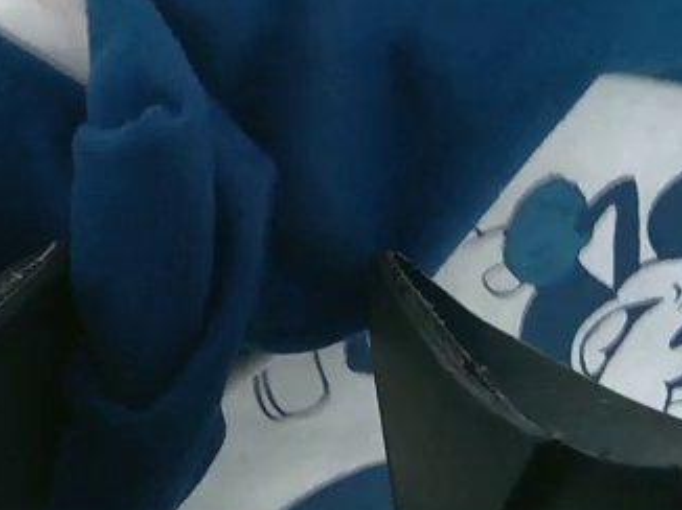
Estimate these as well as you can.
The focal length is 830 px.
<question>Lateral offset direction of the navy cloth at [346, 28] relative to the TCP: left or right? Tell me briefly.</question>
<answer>Right, that's it.</answer>
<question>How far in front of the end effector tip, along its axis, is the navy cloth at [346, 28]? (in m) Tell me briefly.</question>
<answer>About 0.029 m along the axis.</answer>
